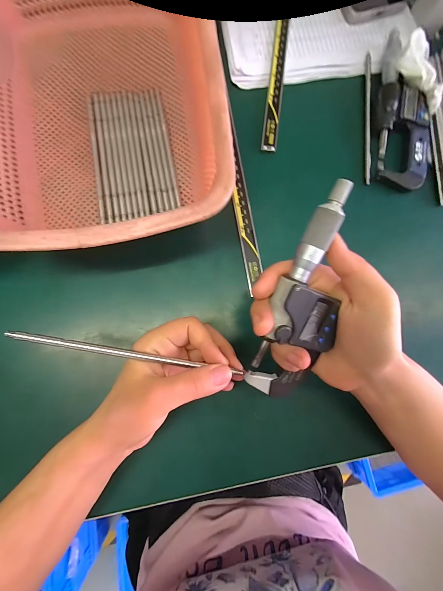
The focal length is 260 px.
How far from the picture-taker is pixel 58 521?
0.179 metres

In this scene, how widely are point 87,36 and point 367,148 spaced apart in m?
0.326

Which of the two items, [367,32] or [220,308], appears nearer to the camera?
[220,308]

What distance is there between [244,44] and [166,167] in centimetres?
17.8

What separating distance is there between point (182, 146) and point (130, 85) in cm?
9.0

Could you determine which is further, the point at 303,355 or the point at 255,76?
the point at 255,76

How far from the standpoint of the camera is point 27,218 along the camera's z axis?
25.3 cm

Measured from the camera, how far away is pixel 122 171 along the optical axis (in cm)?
26.4

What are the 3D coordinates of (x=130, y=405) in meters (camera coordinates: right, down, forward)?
(-0.059, 0.071, 0.166)

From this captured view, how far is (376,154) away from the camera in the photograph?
0.274 metres

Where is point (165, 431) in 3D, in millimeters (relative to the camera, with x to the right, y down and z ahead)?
(-54, 130, 246)

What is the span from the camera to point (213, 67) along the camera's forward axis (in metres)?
0.205

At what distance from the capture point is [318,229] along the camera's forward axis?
168 mm

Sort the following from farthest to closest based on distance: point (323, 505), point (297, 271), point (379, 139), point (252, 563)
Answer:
point (323, 505)
point (379, 139)
point (252, 563)
point (297, 271)

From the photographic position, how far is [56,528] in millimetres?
180

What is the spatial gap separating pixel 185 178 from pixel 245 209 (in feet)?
0.231

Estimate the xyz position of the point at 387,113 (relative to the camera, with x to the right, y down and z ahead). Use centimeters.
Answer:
(17.5, -19.2, 27.2)

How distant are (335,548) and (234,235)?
0.996ft

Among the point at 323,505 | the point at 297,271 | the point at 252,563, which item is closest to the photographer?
the point at 297,271

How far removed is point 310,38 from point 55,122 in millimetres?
303

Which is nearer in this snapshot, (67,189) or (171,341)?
(171,341)

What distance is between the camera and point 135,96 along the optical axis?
10.92 inches

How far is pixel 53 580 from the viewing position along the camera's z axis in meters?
0.580
